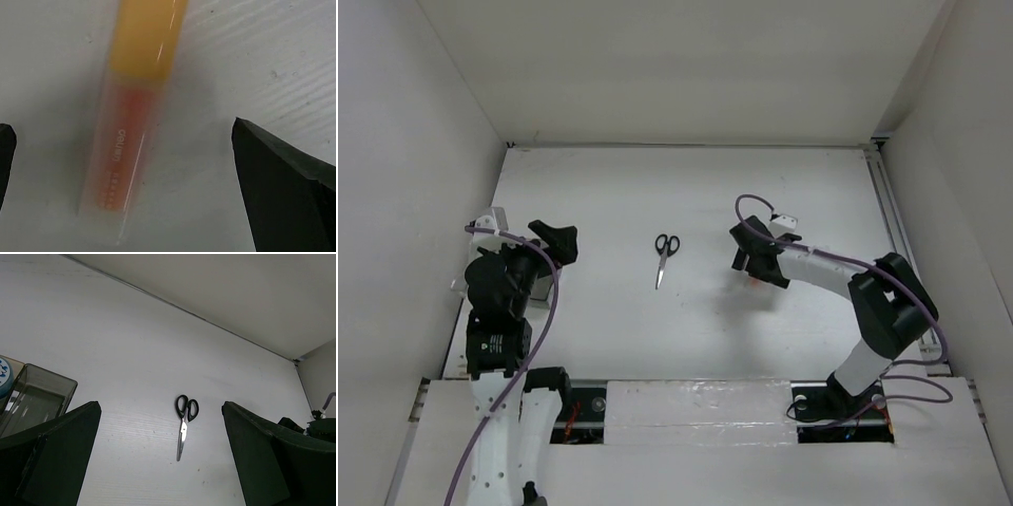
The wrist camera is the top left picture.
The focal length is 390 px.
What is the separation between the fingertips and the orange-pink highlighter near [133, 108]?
0.4 inches.
